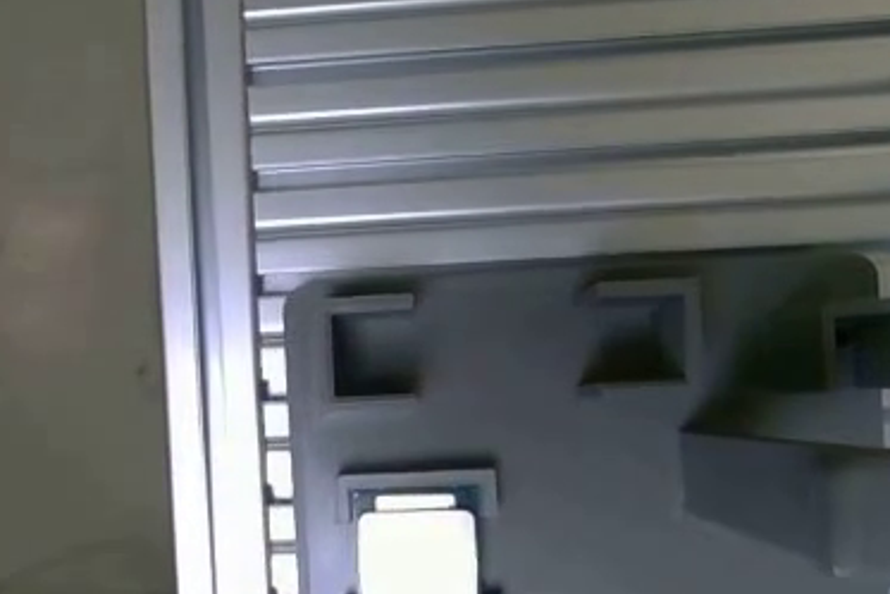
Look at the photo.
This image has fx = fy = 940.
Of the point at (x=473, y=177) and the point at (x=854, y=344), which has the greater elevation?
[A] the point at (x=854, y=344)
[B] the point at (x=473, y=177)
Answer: [A]
